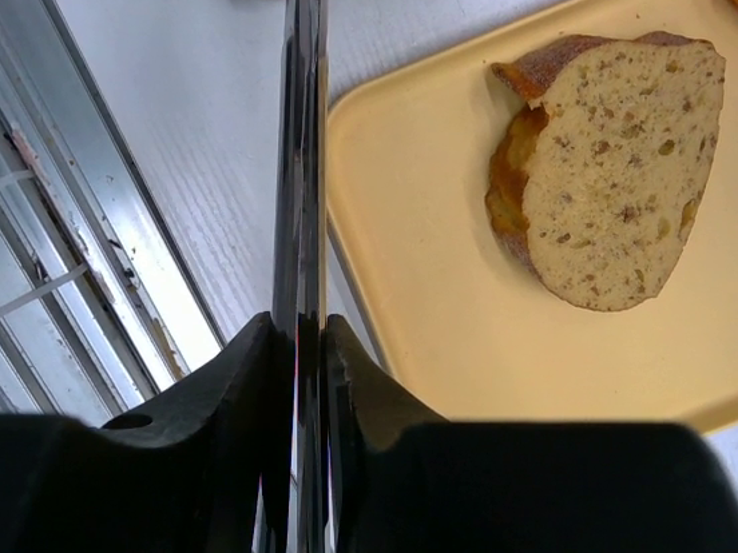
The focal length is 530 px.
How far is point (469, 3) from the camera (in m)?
0.221
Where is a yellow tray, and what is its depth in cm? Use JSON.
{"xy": [473, 337], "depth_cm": 25.5}
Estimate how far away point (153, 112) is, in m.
0.226
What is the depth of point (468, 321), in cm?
25.3
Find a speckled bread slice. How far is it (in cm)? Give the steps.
Position in the image: (602, 163)
Endpoints: (596, 309), (610, 39)
Span in pixels = √((610 - 596)² + (309 - 39)²) = 270 px
True span ≈ 11.1 cm
Depth = focal length × true span / span in pixels = 530 × 11.1 / 270 = 21.8 cm
